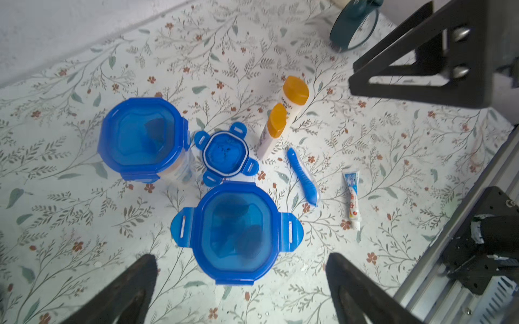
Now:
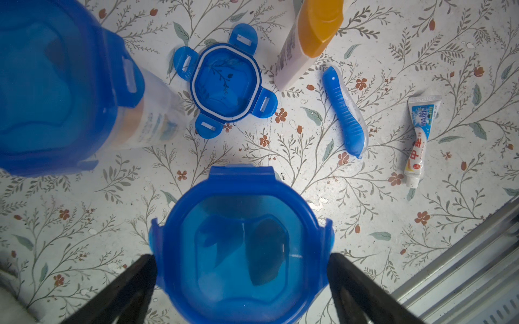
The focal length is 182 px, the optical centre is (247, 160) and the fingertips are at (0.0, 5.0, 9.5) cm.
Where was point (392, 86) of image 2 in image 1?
[330, 162]
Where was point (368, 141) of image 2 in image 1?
[321, 196]
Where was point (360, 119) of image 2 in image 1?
[314, 181]
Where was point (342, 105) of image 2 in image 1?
[300, 170]
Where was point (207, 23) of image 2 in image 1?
[216, 120]
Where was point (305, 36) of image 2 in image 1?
[270, 128]
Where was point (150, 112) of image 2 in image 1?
[185, 160]
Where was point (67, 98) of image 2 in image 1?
[157, 143]
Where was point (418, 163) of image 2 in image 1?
[355, 211]
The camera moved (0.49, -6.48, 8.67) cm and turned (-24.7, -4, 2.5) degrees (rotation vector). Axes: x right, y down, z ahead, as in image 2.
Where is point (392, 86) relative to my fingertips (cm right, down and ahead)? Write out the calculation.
Same point in image 1: (330, 162)
Lens distortion: small
With the camera's turn undone = (330, 162) rotated by (24.7, 4, -2.5) degrees = (354, 72)
Parallax in x = 354 - 392 = -38 px
Pixels from centre = 354 - 247 = 107 px
Depth = (focal length * move right - pixels from centre * move ahead) / parallax = (182 * 0.49 - 107 * 8.67) / (-38) = (89.18 - 927.69) / (-38) = -838.51 / (-38) = 22.1 cm
Right of the camera ≈ 17.8 cm
Down from the camera ≈ -8.5 cm
Offset = (right, down, depth) - fingertips = (17.8, -8.5, 22.1) - (0.0, 5.0, 9.5) = (17.8, -13.5, 12.6) cm
Is that point where the fingertips would close? no
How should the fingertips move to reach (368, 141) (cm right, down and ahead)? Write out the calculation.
Same point in image 1: (321, 196)
Lens distortion: small
With the camera's turn undone = (321, 196) rotated by (24.7, 4, -2.5) degrees = (337, 112)
Parallax in x = 337 - 368 = -31 px
Pixels from centre = 337 - 247 = 90 px
Depth = (focal length * move right - pixels from centre * move ahead) / parallax = (182 * 0.49 - 90 * 8.67) / (-31) = (89.18 - 780.3) / (-31) = -691.12 / (-31) = 22.3 cm
Right of the camera ≈ 14.9 cm
Down from the camera ≈ -2.1 cm
Offset = (right, down, depth) - fingertips = (14.9, -2.1, 22.3) - (0.0, 5.0, 9.5) = (14.9, -7.1, 12.8) cm
Is that point where the fingertips would close? no
